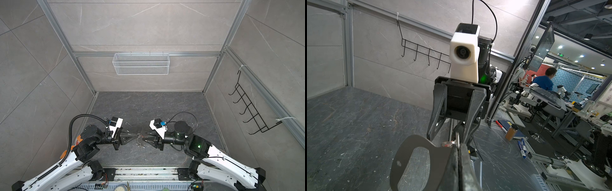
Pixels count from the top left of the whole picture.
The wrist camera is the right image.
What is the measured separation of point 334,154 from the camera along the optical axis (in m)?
0.36

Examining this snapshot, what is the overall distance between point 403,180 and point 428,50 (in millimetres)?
611

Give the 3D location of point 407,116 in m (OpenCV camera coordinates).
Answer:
(-0.307, 0.143, 0.628)

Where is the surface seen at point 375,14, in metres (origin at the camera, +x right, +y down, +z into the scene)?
(-0.483, -0.410, 0.612)

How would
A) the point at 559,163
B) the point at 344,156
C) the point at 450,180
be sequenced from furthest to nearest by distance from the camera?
the point at 559,163 → the point at 344,156 → the point at 450,180

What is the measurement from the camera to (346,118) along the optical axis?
492mm

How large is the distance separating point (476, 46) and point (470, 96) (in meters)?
0.08

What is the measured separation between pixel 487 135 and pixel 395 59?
766 mm

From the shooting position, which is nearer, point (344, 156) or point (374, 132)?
point (344, 156)

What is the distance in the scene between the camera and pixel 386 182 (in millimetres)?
345

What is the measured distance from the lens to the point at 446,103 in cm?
18.8

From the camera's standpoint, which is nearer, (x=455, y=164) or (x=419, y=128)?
(x=455, y=164)

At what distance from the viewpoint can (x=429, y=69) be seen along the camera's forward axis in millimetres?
721

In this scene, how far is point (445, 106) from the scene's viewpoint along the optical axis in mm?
180

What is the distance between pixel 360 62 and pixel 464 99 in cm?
86.1

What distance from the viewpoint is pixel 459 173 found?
0.07 meters

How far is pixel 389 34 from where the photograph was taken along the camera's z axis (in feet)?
2.13
